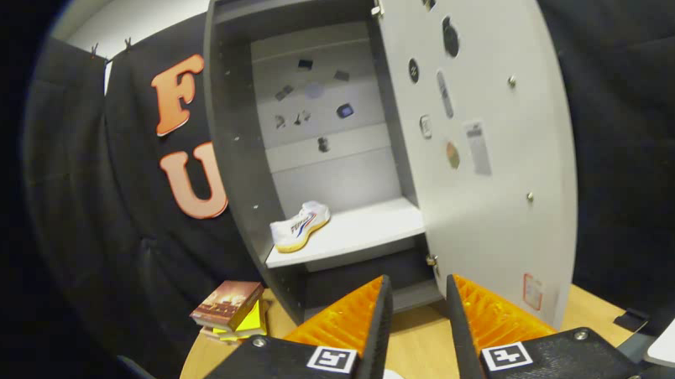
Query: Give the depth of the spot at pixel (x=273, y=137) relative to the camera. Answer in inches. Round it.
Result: It's about 30 inches away.
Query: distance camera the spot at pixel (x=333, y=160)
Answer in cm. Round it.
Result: About 76 centimeters.
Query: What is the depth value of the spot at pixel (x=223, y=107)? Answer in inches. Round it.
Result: 19 inches.
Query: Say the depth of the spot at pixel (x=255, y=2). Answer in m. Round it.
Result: 0.41 meters, roughly.
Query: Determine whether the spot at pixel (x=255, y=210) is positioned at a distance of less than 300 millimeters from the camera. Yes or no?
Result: No.
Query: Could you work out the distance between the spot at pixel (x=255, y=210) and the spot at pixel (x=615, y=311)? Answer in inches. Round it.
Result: Best guess: 33 inches.
